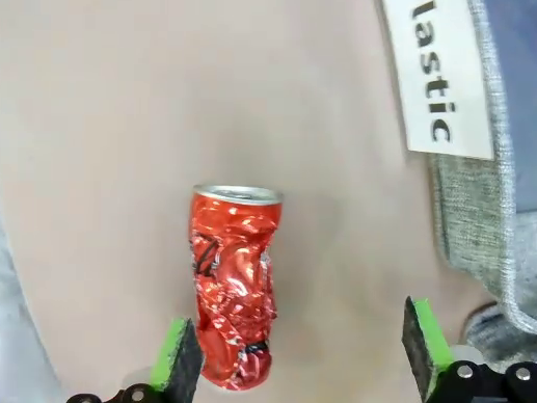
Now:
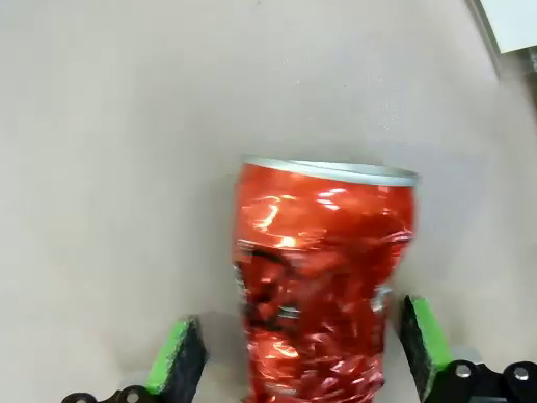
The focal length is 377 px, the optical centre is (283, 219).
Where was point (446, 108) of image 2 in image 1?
[364, 177]
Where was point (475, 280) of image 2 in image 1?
[365, 283]
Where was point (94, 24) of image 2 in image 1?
[168, 77]
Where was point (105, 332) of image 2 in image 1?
[132, 267]
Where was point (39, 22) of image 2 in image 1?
[130, 62]
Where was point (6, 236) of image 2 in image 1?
[78, 193]
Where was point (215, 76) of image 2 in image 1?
[235, 132]
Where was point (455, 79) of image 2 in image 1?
[375, 160]
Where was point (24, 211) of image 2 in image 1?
[96, 180]
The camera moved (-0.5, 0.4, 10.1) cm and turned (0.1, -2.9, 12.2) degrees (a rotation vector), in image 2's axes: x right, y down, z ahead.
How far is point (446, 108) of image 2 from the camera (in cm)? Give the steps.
Same point in image 1: (364, 177)
Lens distortion: too large to triangulate
Estimated depth ≈ 12.7 cm
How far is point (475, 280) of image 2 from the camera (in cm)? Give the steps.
Same point in image 1: (365, 283)
Lens distortion: too large to triangulate
Estimated depth ≈ 14.1 cm
